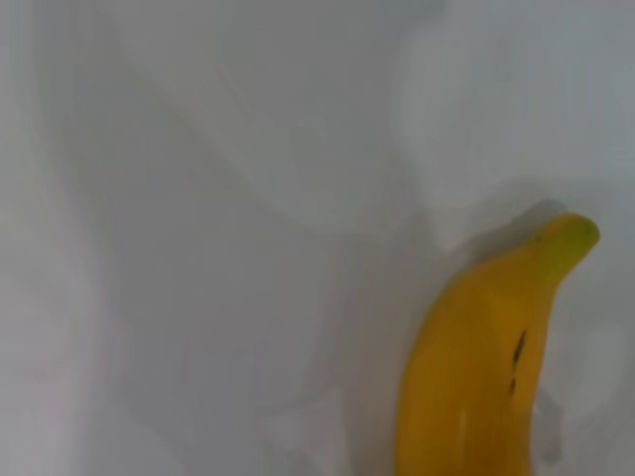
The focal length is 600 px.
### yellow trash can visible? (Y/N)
N

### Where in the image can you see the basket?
I'd need a view that shows the basket, and this one doesn't.

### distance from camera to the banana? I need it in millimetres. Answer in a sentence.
That's 170mm.

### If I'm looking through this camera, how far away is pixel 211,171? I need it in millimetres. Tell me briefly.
Approximately 166mm.

